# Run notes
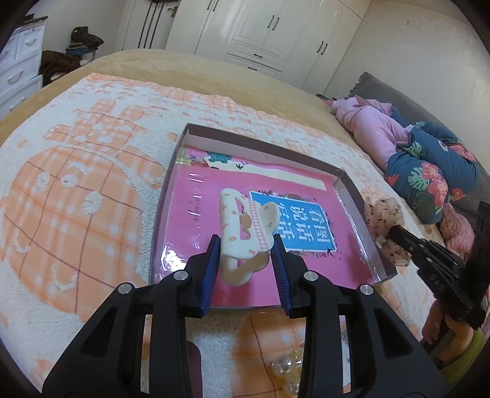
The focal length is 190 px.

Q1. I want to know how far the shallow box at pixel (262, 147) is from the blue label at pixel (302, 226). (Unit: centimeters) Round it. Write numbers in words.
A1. Thirteen centimetres

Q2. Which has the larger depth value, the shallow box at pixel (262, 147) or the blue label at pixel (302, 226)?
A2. The shallow box

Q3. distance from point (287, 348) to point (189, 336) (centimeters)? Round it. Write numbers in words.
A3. Nine centimetres

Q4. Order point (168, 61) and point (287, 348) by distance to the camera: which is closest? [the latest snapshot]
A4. Point (287, 348)

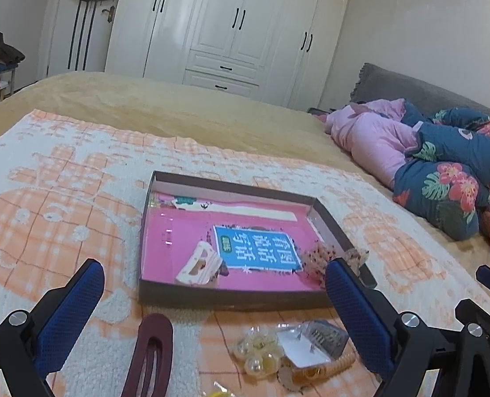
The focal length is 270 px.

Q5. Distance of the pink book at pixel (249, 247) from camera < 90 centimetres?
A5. Yes

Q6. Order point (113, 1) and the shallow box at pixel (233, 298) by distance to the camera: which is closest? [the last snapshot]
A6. The shallow box at pixel (233, 298)

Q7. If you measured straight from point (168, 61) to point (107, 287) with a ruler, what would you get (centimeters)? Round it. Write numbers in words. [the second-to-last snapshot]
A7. Ninety-eight centimetres

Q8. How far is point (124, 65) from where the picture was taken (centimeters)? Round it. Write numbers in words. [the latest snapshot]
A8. Two hundred twenty centimetres

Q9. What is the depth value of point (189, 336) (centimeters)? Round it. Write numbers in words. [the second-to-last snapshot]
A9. Eleven centimetres

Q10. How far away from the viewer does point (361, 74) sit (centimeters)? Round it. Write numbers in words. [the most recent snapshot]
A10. Two hundred nine centimetres

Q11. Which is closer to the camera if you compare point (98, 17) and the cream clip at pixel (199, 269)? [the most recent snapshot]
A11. The cream clip at pixel (199, 269)

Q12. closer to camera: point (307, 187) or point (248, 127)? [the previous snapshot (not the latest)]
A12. Point (307, 187)

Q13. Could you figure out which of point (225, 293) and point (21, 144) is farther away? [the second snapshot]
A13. Point (21, 144)

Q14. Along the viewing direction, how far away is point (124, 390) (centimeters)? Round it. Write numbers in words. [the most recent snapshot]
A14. Fifteen centimetres

